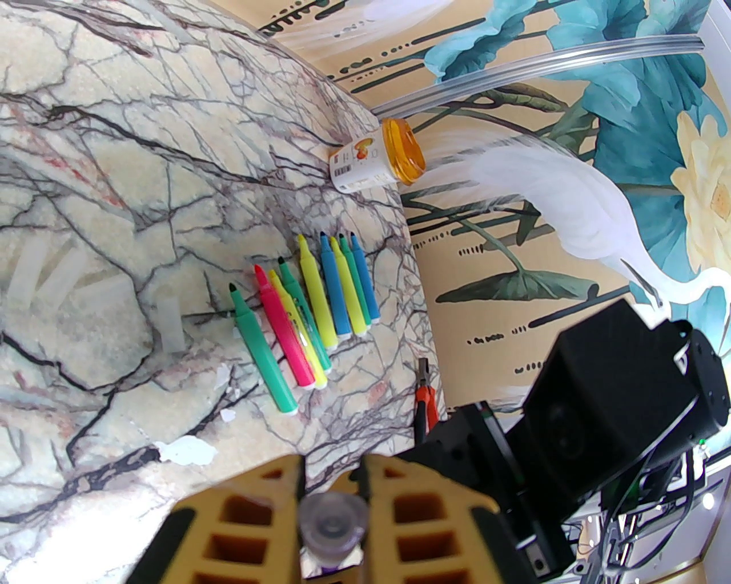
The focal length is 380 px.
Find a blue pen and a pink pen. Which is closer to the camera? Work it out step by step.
Blue pen: at (358, 256), depth ≈ 49.0 cm
Pink pen: at (275, 311), depth ≈ 32.5 cm
Comparison: 32.5 < 49.0
Closer: pink pen
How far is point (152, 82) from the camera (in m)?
0.255
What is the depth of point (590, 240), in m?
0.637
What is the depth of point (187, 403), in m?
0.234
